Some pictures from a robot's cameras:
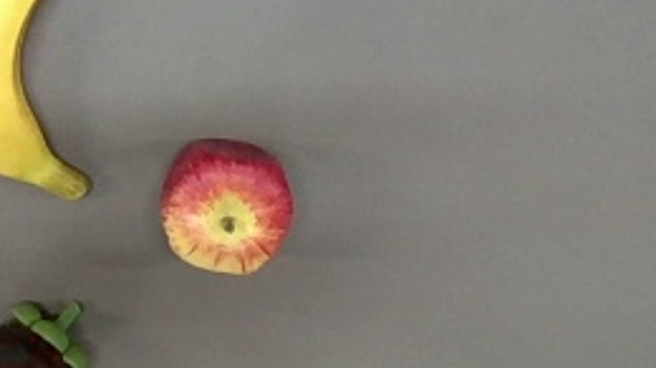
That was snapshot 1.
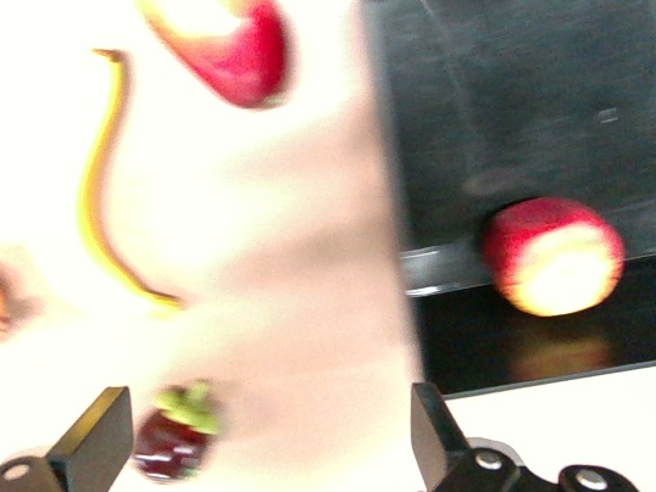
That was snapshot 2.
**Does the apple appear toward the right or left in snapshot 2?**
right

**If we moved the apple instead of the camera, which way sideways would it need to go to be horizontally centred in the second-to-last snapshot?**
right

